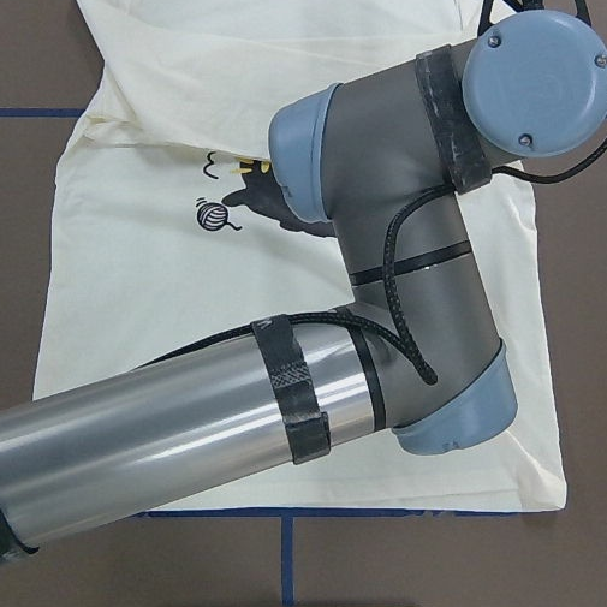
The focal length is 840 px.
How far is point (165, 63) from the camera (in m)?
0.899
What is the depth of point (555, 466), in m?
0.762
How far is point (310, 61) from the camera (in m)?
0.912
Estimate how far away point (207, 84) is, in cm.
90.3
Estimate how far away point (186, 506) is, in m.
0.756
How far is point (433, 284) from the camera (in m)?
0.467
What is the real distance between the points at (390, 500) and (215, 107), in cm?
43.1
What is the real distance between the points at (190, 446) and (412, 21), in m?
0.626
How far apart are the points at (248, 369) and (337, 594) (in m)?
0.379
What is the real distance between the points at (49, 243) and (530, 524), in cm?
53.3
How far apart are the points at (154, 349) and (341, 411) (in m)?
0.389
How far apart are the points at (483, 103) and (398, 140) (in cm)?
5.4
